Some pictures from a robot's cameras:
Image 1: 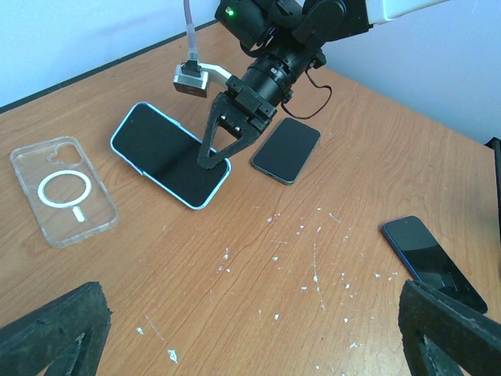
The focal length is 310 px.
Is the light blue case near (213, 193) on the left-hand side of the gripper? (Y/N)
Y

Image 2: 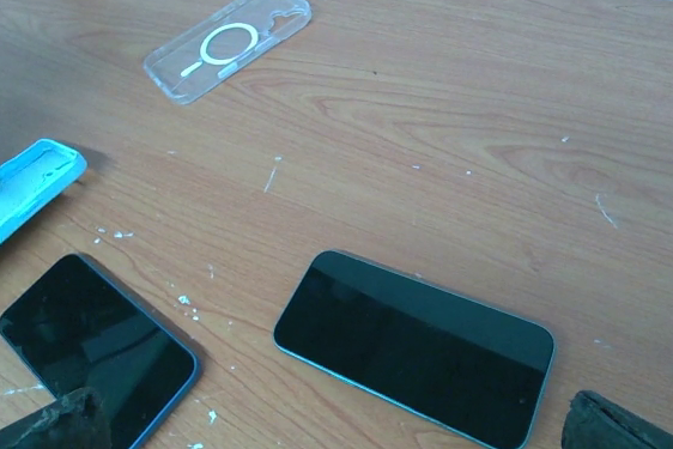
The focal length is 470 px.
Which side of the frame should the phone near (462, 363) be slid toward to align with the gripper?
left

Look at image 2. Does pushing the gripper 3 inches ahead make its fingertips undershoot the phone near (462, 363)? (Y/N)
Y

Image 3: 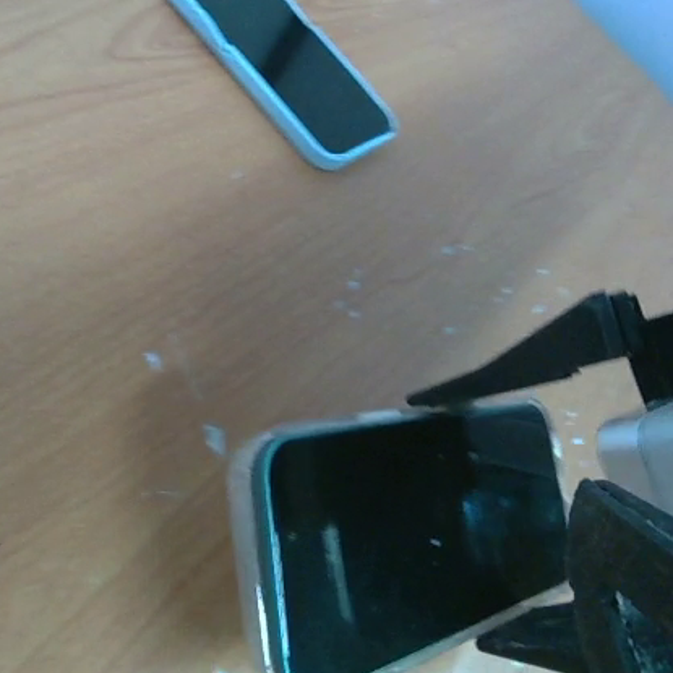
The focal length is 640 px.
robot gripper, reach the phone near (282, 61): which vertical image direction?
up

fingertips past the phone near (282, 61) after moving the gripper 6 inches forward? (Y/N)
N

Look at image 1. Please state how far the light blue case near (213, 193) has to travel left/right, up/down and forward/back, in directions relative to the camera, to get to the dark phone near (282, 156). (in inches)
3.8 inches to the right, 2.2 inches up, 4.0 inches forward

